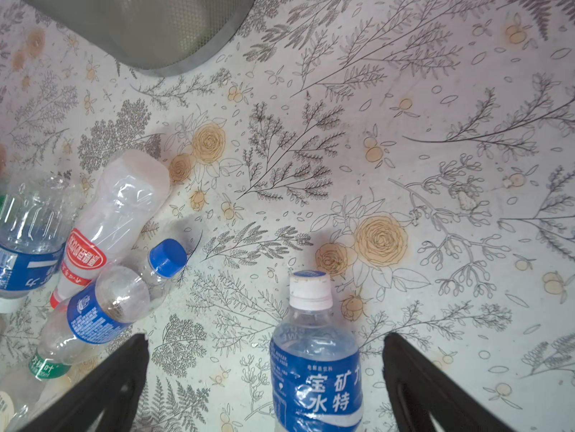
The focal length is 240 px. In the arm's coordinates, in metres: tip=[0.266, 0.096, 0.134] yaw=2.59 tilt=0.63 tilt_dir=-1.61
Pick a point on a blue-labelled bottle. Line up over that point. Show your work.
Blue-labelled bottle: at (314, 348)
Spot straight below the gripper: (301, 295)
Offset right in the image ≈ 0.009 m
Offset up in the image ≈ -0.028 m
Image right, in the arm's axes = (cos(yaw), sin(yaw)) = (cos(2.59), sin(2.59)) = (-0.852, 0.524)
Image up, in the arm's axes = (-sin(yaw), cos(yaw)) = (-0.524, -0.852)
Move = offset right × image right + offset up × image up = 0.009 × (-0.852, 0.524) + (-0.028) × (-0.524, -0.852) = (0.007, 0.029) m
Target = tip + move = (0.266, 0.096) + (0.007, 0.029) = (0.273, 0.125) m
Length of the move = √(0.007² + 0.029²) = 0.030 m
Lined up before moving (within 0.02 m)? 0.030 ≥ 0.02, so no
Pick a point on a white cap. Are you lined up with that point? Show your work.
White cap: at (309, 282)
Spot straight below the gripper: (301, 295)
Offset right in the image ≈ 0.005 m
Offset up in the image ≈ 0.009 m
Image right, in the arm's axes = (cos(yaw), sin(yaw)) = (cos(2.59), sin(2.59)) = (-0.852, 0.524)
Image up, in the arm's axes = (-sin(yaw), cos(yaw)) = (-0.524, -0.852)
Move = offset right × image right + offset up × image up = 0.005 × (-0.852, 0.524) + 0.009 × (-0.524, -0.852) = (-0.009, -0.005) m
Target = tip + move = (0.266, 0.096) + (-0.009, -0.005) = (0.257, 0.091) m
Length of the move = √((-0.009)² + (-0.005)²) = 0.010 m
Lined up (within 0.02 m)? 0.010 < 0.02, so yes
